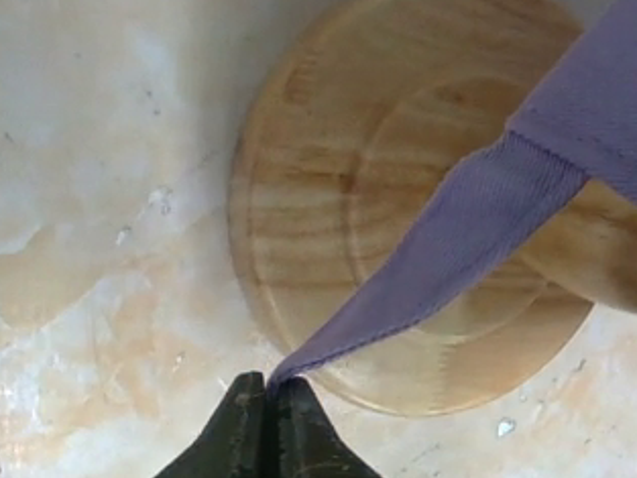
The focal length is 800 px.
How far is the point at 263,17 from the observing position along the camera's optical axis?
0.259m

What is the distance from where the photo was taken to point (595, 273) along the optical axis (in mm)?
203

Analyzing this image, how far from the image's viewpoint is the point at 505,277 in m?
0.281

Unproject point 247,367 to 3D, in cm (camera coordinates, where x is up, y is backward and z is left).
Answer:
(-4.5, -27.7, 2.5)

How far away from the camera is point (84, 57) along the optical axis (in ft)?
0.779

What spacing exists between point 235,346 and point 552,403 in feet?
0.485

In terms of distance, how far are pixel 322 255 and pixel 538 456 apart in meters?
0.155

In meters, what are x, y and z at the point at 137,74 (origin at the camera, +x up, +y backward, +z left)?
(0.050, -0.245, 0.056)

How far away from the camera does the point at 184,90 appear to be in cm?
25.2

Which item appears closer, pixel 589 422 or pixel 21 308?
pixel 21 308

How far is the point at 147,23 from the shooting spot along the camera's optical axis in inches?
9.58

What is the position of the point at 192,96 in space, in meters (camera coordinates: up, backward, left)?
(0.045, -0.253, 0.040)

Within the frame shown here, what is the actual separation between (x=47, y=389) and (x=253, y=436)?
0.526 feet

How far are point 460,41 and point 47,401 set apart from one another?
177 millimetres

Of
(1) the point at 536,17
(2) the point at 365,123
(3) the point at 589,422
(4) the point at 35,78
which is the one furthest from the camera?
(3) the point at 589,422

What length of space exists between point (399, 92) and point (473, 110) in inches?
1.04

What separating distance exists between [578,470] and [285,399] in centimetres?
26.8

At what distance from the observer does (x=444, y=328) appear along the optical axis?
27.6 centimetres

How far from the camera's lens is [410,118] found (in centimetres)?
25.8

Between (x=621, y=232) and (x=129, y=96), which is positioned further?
(x=129, y=96)

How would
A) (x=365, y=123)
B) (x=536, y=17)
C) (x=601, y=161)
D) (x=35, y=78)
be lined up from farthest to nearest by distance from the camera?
(x=536, y=17)
(x=365, y=123)
(x=35, y=78)
(x=601, y=161)

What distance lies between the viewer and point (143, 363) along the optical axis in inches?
10.27
